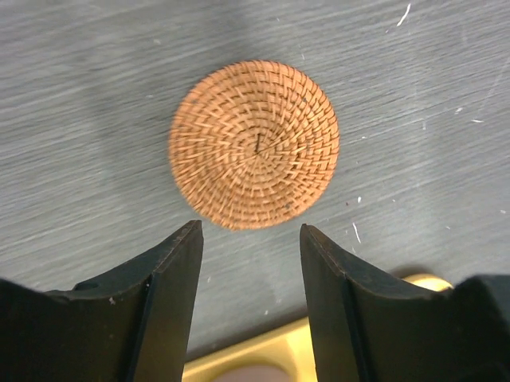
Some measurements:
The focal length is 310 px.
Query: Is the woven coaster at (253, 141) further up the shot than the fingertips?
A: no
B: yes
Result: B
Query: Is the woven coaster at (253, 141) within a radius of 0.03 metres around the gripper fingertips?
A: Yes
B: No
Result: B
